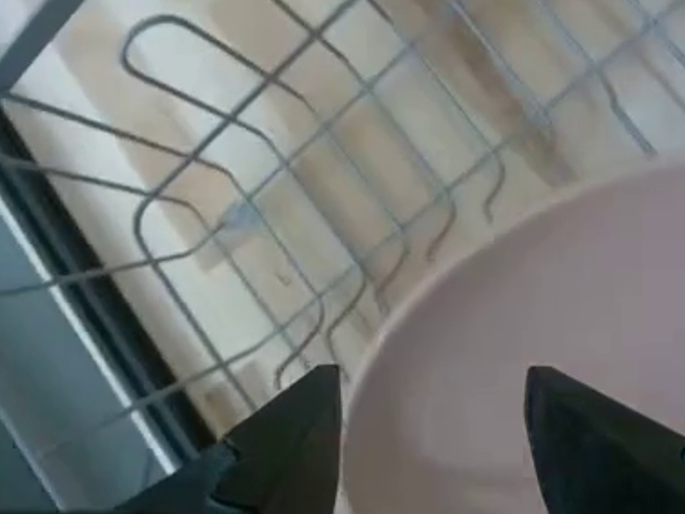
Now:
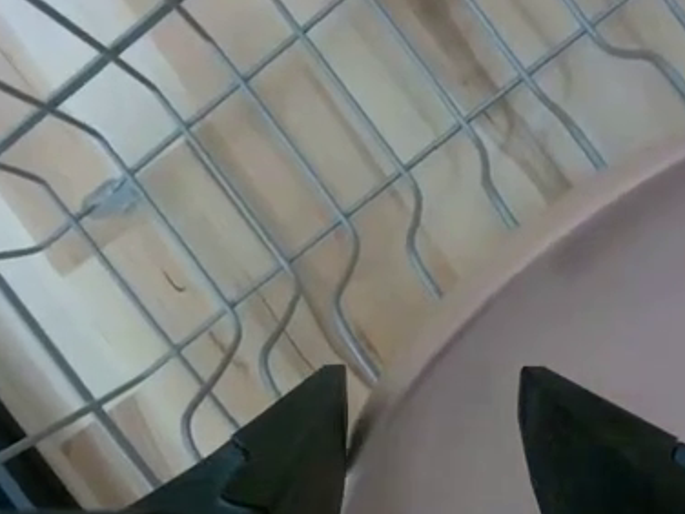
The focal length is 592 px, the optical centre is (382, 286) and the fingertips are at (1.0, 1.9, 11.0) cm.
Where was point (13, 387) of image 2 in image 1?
[171, 350]
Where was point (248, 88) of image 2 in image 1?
[329, 132]
